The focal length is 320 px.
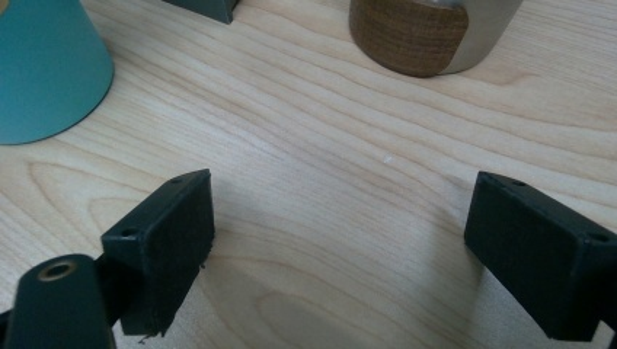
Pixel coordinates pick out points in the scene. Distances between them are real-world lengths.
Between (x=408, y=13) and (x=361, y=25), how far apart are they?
25 mm

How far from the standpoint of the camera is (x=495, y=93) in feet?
0.42

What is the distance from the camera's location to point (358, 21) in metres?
0.13

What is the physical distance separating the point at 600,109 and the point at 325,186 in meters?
0.12

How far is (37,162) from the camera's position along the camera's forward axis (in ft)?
0.38

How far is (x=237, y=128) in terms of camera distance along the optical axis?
12.1 centimetres

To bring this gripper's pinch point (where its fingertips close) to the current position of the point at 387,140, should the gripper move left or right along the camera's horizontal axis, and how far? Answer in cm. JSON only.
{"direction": "right", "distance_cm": 2.1}

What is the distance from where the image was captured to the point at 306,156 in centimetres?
11.5

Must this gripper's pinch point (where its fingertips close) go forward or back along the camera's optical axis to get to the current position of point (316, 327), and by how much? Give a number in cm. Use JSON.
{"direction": "back", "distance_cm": 2.3}

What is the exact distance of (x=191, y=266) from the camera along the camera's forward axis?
76mm

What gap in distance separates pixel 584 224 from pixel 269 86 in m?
0.11

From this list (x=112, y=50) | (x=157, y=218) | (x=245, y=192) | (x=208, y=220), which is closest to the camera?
(x=157, y=218)

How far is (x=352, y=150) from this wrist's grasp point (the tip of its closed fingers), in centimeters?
1.9

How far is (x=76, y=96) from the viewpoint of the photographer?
0.12 m

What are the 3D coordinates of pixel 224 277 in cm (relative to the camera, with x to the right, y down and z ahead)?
(-2.5, 3.1, 9.6)

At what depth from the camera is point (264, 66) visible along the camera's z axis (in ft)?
0.45

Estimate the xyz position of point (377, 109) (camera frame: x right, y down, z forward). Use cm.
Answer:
(2.8, -2.6, 12.5)

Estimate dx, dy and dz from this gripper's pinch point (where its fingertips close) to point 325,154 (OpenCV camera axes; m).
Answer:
(-0.002, -0.016, 0.003)

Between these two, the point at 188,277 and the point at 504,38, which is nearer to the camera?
the point at 188,277

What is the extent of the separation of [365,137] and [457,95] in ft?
0.14

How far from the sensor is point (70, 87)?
0.372ft

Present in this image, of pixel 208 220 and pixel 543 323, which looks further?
pixel 208 220

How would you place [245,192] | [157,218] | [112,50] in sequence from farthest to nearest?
[112,50]
[245,192]
[157,218]

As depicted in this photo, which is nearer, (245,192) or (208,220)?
(208,220)

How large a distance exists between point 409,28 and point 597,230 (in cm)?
8.6

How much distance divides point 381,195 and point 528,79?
3.39 inches

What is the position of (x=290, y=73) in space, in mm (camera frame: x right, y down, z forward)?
(-7, -43, 134)
